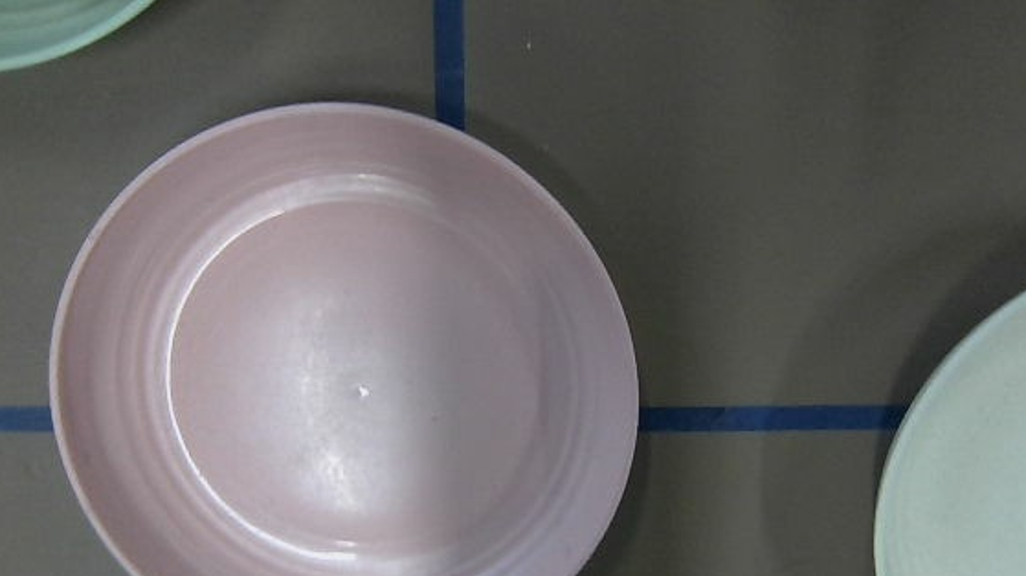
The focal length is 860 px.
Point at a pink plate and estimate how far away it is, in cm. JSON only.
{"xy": [345, 380], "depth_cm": 32.3}
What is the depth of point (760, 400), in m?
0.331
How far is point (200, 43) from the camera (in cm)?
28.7
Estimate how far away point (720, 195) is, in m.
0.306
